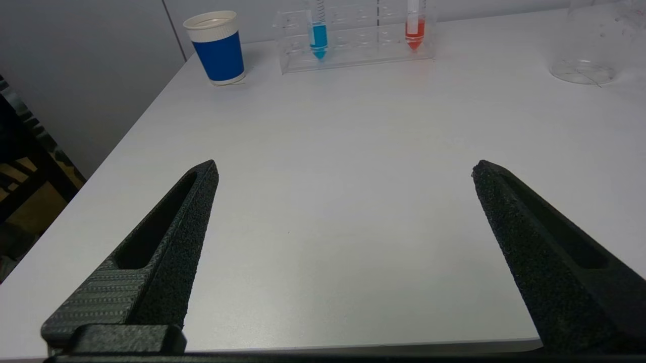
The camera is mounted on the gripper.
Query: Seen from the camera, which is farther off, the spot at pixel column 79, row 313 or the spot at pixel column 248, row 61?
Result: The spot at pixel column 248, row 61
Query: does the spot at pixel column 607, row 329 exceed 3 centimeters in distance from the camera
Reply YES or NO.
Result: YES
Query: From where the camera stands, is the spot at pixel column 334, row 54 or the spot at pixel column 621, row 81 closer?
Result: The spot at pixel column 621, row 81
